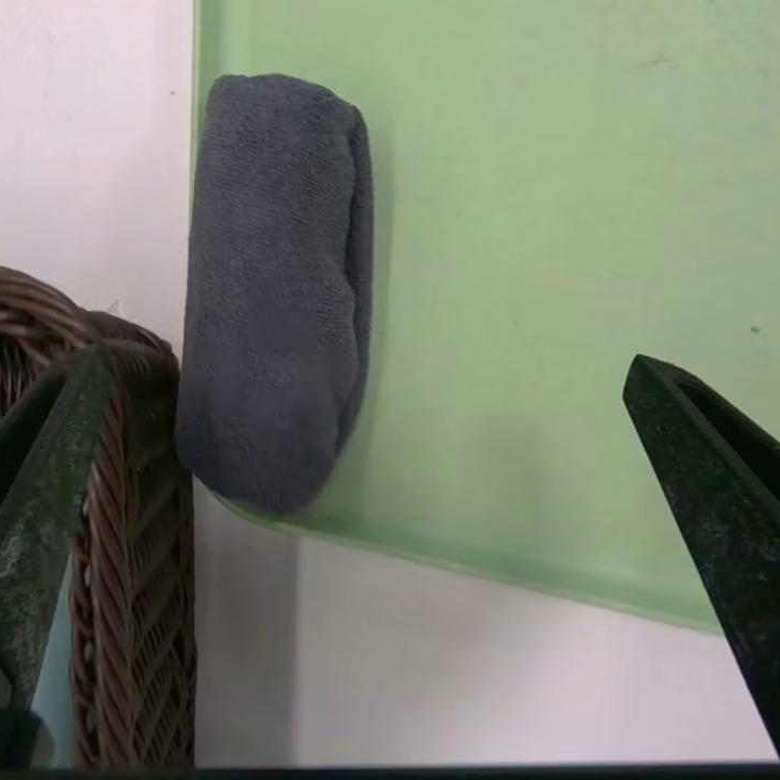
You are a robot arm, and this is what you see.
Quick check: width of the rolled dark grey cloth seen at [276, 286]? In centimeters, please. 5.8 centimeters
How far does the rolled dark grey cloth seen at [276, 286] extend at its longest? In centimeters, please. 12.8 centimeters
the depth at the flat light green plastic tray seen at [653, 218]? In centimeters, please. 19.8 centimeters
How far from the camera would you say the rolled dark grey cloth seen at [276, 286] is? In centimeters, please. 19.9 centimeters
